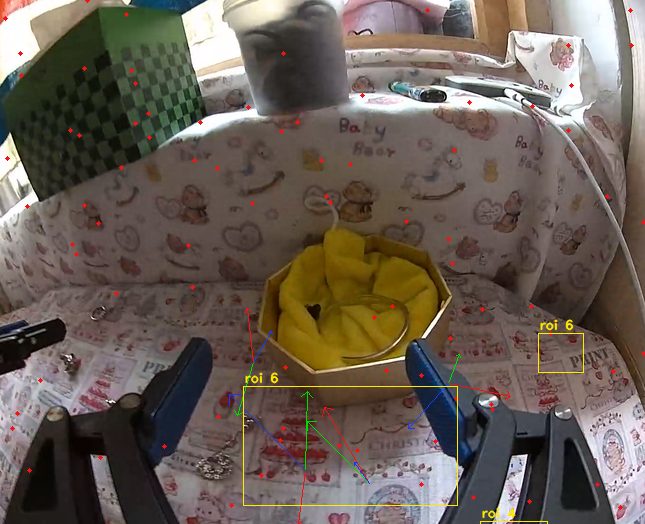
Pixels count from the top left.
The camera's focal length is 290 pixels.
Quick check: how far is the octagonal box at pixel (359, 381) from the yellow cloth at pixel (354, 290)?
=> 3.3 inches
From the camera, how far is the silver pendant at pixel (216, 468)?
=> 5.1 inches
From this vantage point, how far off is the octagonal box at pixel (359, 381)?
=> 5.6 inches
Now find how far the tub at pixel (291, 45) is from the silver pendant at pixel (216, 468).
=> 10.7 inches
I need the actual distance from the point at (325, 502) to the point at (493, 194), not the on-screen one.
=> 9.0 inches
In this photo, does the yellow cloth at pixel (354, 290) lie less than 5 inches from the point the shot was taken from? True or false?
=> False
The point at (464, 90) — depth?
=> 7.3 inches
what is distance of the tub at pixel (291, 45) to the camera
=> 6.2 inches
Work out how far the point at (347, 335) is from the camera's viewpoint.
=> 7.2 inches
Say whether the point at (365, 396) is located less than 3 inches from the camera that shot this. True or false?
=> False
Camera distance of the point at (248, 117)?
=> 7.3 inches
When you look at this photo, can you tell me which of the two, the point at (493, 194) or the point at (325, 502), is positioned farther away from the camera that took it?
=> The point at (493, 194)
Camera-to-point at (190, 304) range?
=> 9.8 inches
